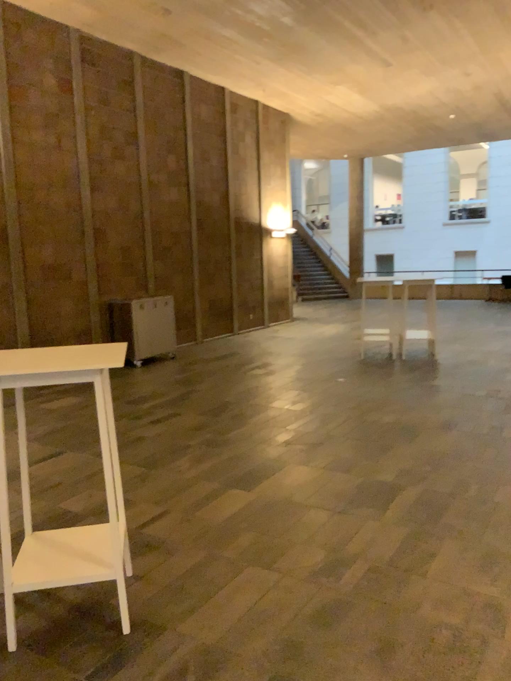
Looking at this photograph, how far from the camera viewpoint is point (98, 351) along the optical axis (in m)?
2.40

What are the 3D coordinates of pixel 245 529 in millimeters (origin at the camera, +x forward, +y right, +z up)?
(3283, -67, -1101)

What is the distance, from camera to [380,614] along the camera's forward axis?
2.47 meters

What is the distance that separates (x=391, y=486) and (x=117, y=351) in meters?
2.26

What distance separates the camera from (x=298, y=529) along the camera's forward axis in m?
3.27

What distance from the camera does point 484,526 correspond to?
3.22m

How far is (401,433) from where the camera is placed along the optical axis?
15.9 feet

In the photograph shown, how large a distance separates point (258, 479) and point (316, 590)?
1391 mm

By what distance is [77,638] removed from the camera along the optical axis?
2.39m

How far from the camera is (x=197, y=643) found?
234 centimetres

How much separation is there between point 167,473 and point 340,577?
68.8 inches

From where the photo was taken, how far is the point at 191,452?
4.57m

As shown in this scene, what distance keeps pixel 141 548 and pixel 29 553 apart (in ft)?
2.38

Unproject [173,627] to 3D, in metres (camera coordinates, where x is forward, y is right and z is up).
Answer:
(2.44, -0.36, -1.24)

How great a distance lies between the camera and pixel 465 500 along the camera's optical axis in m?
3.56

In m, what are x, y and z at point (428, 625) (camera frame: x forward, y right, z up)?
(2.40, 0.72, -1.21)
